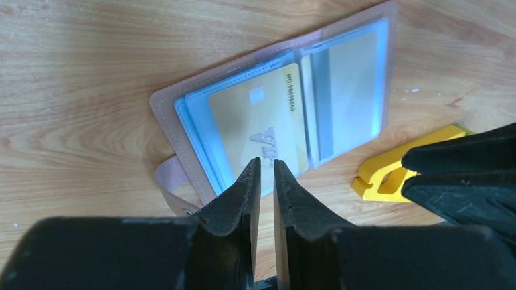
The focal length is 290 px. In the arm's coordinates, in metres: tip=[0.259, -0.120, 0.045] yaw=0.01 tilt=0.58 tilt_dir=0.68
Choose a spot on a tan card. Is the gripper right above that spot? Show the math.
Tan card: pixel (257, 110)
Going straight down, the gripper lands at: (244, 137)
Error right in the picture ≈ 0.008 m
Error up in the picture ≈ 0.017 m
Picture right, in the arm's axes = (cos(yaw), sin(yaw)) = (cos(0.01), sin(0.01)) = (1.000, 0.010)
Picture up, in the arm's axes = (-sin(yaw), cos(yaw)) = (-0.010, 1.000)
Move = error right · picture right + error up · picture up = 0.008 · (1.000, 0.010) + 0.017 · (-0.010, 1.000) = (0.008, 0.017) m
Target = tip + move = (0.259, -0.120) + (0.008, 0.017) = (0.267, -0.103) m
Distance to move = √(0.008² + 0.017²) = 0.019 m
Lined up (within 0.02 m)? 0.019 < 0.02, so yes
